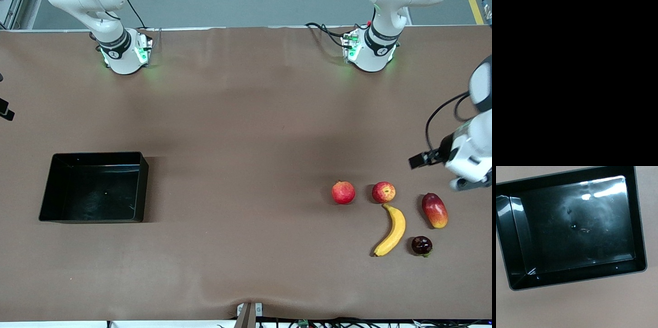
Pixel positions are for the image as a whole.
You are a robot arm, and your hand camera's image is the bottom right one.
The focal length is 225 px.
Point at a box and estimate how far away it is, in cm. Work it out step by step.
Pixel: (637, 223)
Edges: (498, 237), (640, 215)
Size in pixels = sqrt((640 - 498)^2 + (237 - 215)^2) = 144 px
Physical size: about 32.3 cm
Distance = focal length * physical size / size in pixels = 225 * 32.3 / 144 = 50.5 cm
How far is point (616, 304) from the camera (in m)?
0.623
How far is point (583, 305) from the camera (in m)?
0.626
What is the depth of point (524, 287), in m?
0.516
